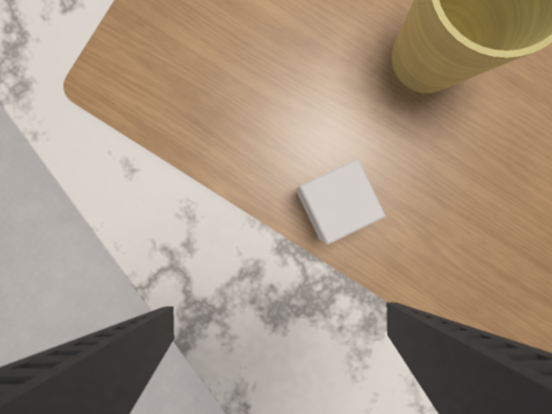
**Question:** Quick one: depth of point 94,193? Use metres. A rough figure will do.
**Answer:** 0.24 m

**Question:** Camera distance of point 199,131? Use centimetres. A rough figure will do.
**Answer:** 24 cm

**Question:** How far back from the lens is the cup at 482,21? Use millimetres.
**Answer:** 212 mm

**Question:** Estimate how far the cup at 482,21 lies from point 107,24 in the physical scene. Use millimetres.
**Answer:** 248 mm

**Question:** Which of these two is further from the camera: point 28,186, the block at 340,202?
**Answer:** point 28,186

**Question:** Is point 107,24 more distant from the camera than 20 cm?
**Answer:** yes

